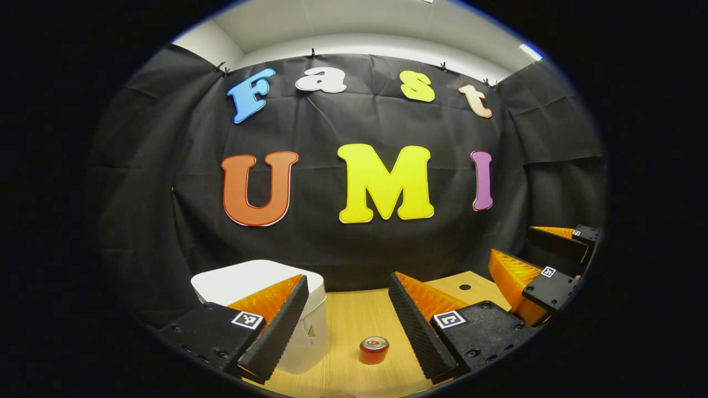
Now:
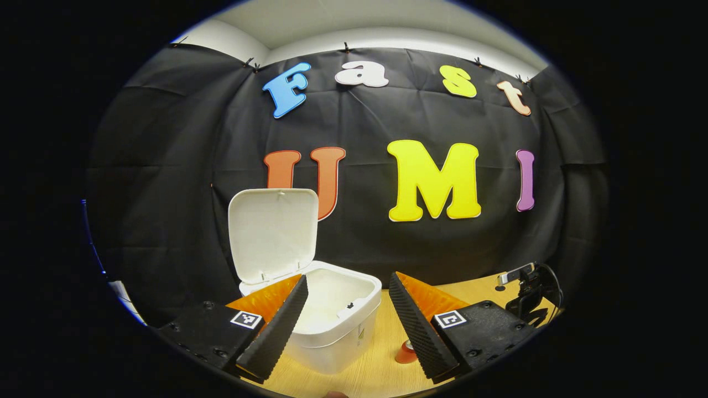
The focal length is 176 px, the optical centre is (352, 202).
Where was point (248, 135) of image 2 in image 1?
[209, 139]
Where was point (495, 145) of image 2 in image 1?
[450, 147]
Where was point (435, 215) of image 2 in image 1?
[385, 217]
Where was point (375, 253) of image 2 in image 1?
[328, 255]
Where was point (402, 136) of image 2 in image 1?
[353, 140]
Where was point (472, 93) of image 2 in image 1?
[430, 97]
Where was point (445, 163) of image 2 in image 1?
[395, 165]
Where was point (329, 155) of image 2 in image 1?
[283, 159]
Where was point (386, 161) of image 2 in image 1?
[337, 165]
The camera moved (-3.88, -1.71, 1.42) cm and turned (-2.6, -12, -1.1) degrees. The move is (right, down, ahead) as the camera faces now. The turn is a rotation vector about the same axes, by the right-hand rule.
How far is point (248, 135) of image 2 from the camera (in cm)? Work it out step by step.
Same point in image 1: (209, 139)
Lens distortion: too large to triangulate
Estimated depth ≈ 58.4 cm
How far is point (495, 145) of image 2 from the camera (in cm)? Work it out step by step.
Same point in image 1: (450, 147)
Lens distortion: too large to triangulate
Estimated depth ≈ 47.7 cm
